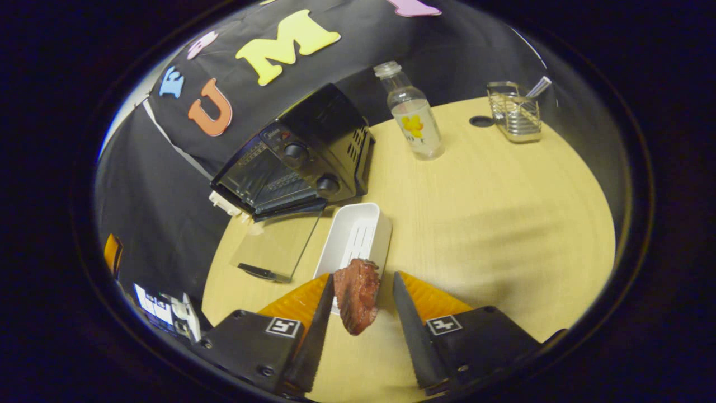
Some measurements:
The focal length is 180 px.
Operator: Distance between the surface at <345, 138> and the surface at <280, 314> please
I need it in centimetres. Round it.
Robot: About 28 cm
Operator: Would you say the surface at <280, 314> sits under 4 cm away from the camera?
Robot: Nope
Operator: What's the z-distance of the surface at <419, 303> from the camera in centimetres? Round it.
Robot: About 9 cm
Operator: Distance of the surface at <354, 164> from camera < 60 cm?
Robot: Yep
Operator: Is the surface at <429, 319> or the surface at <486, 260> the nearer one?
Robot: The surface at <429, 319>
